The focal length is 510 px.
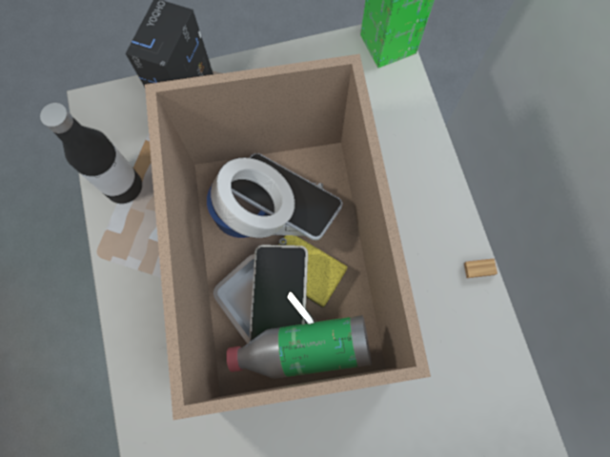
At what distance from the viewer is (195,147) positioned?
757 mm

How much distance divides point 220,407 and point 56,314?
113.6 centimetres

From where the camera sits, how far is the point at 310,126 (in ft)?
2.465

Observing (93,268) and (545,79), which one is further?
(545,79)

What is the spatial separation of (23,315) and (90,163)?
1.009 meters

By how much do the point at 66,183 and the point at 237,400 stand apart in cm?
128.6

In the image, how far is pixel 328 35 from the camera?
88.3 cm

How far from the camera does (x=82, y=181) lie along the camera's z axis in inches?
31.95

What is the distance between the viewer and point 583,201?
2.949ft

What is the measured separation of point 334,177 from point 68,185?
108.2cm

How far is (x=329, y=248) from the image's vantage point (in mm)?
775

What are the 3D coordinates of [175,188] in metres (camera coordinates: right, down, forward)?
(-0.160, -0.050, 0.636)

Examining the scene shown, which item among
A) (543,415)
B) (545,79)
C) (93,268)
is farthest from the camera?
(545,79)

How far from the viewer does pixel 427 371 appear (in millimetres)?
516

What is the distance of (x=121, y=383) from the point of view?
72.6 centimetres

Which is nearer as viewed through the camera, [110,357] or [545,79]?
[110,357]

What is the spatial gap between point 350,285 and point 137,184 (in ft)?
1.179

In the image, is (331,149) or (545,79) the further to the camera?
(545,79)

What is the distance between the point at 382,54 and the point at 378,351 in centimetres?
46.8

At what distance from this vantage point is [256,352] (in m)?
0.620

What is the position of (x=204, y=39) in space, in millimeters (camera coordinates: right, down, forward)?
(-335, -630, 1705)

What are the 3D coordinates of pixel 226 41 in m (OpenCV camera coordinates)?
(-0.262, -0.623, 1.702)

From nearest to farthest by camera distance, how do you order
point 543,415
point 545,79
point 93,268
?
point 543,415 < point 93,268 < point 545,79
